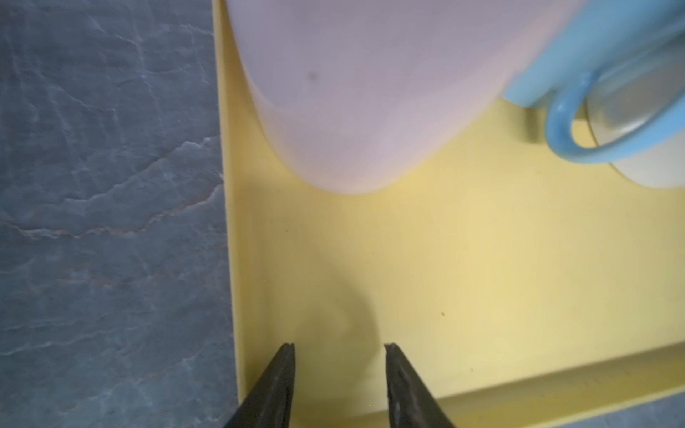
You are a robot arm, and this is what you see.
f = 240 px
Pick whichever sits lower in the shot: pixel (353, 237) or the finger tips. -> The finger tips
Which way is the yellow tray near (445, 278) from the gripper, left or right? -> Right
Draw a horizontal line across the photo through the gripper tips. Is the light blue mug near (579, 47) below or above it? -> Above
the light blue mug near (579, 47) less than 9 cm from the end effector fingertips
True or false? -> False
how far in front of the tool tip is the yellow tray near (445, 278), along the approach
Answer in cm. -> 2.6 cm
